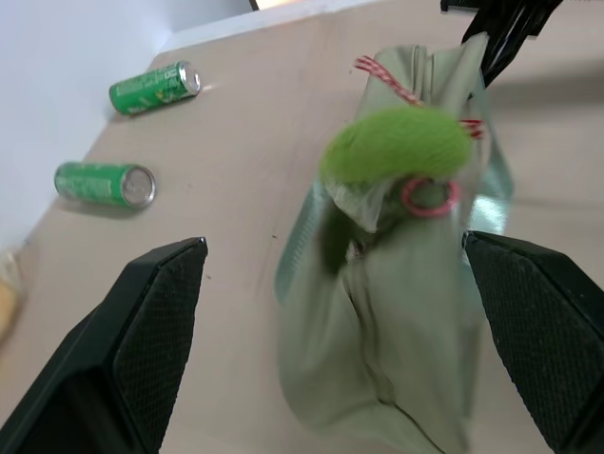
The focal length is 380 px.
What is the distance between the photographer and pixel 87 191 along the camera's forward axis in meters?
0.476

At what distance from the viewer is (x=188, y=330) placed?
0.088 metres

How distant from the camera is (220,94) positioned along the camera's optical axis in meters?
0.593

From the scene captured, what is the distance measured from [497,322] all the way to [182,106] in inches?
24.13

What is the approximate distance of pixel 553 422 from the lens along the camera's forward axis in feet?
0.222

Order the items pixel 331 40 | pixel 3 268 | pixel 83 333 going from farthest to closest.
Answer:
pixel 331 40
pixel 3 268
pixel 83 333

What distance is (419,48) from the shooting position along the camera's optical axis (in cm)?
23.5

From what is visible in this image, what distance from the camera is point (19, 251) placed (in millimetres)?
523

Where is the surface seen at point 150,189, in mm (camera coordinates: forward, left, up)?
(479, 192, 47)

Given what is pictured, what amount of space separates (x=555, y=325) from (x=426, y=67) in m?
0.200

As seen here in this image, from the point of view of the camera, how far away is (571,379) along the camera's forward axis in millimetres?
64

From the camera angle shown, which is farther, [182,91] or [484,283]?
[182,91]

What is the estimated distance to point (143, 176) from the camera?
47.2 cm

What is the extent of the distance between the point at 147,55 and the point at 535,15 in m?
0.733

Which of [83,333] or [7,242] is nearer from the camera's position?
[83,333]

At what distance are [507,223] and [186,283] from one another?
0.292 m

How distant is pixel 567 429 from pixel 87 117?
2.398 feet

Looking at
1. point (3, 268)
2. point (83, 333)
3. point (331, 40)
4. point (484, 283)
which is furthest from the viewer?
point (331, 40)

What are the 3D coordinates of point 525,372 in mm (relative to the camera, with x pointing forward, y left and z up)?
(76, -46, -30)

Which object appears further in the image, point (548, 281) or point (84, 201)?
point (84, 201)

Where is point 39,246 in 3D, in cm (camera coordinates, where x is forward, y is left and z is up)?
(51.4, 36.0, -2.6)

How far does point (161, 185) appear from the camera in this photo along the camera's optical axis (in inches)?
19.69
